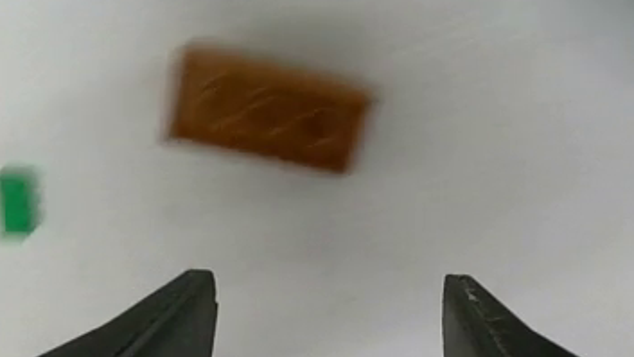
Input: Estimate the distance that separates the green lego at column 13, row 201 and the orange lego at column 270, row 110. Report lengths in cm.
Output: ~10.0 centimetres
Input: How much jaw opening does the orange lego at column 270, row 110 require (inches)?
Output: ~1.2 inches
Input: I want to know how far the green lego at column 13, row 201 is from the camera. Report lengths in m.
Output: ~0.249 metres
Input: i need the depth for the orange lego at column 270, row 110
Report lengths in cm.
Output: ~23.0 centimetres
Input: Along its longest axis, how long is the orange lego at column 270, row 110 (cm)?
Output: ~6.2 centimetres
